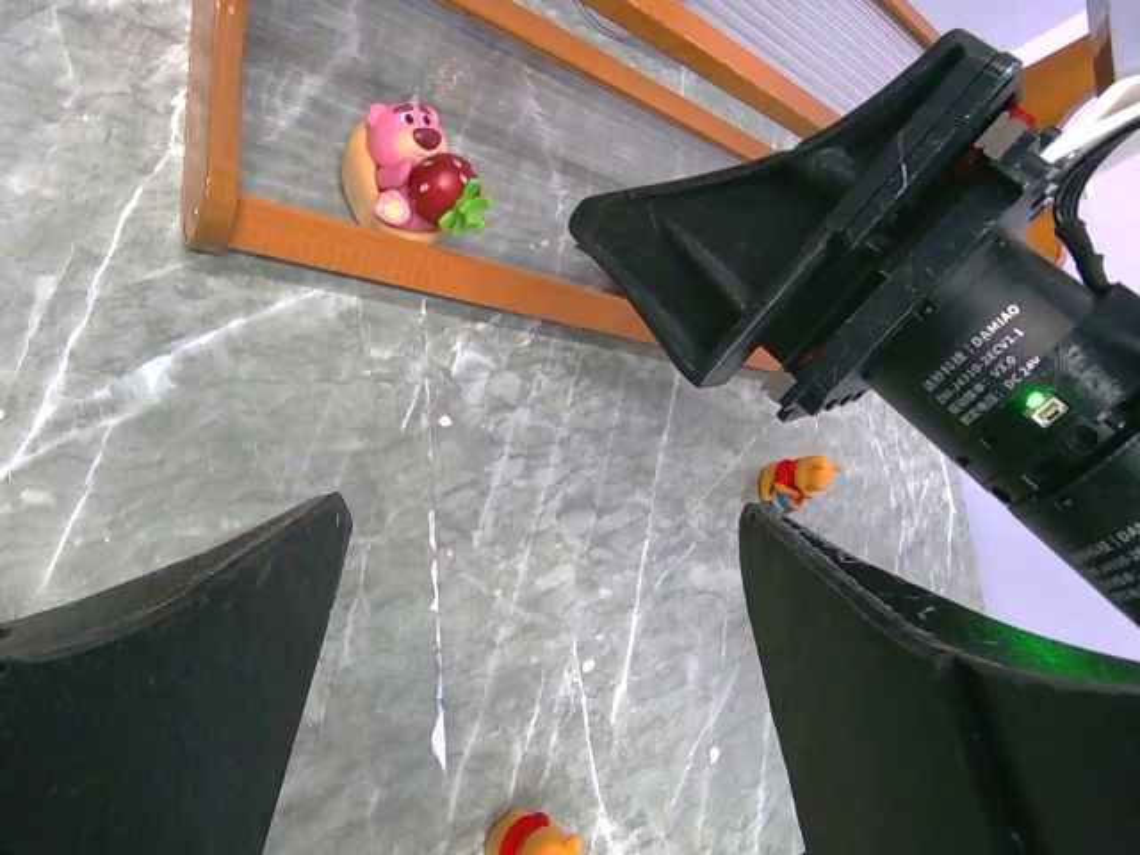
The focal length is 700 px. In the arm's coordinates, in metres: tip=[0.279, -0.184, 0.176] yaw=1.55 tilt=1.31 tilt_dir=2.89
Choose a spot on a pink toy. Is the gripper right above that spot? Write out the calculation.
Pink toy: pixel (405, 132)
Where the gripper would land: (275, 582)
Error right in the image ≈ 0.007 m
Error up in the image ≈ 0.186 m
Image right, in the arm's axes = (cos(yaw), sin(yaw)) = (cos(1.55), sin(1.55)) = (0.021, 1.000)
Image up, in the arm's axes = (-sin(yaw), cos(yaw)) = (-1.000, 0.021)
Move = error right · image right + error up · image up = 0.007 · (0.021, 1.000) + 0.186 · (-1.000, 0.021) = (-0.186, 0.011) m
New position = tip + move = (0.279, -0.184) + (-0.186, 0.011) = (0.093, -0.173) m
Length of the move = √((-0.186)² + 0.011²) = 0.186 m
Lined up (within 0.02 m)? 0.186 ≥ 0.02, so no
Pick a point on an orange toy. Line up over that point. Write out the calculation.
Orange toy: pixel (789, 481)
Where the gripper would land: (275, 582)
Error right in the image ≈ 0.307 m
Error up in the image ≈ 0.092 m
Image right, in the arm's axes = (cos(yaw), sin(yaw)) = (cos(1.55), sin(1.55)) = (0.021, 1.000)
Image up, in the arm's axes = (-sin(yaw), cos(yaw)) = (-1.000, 0.021)
Move = error right · image right + error up · image up = 0.307 · (0.021, 1.000) + 0.092 · (-1.000, 0.021) = (-0.086, 0.309) m
New position = tip + move = (0.279, -0.184) + (-0.086, 0.309) = (0.193, 0.125) m
Length of the move = √((-0.086)² + 0.309²) = 0.321 m
Lined up before the move (within 0.02 m)? 0.321 ≥ 0.02, so no
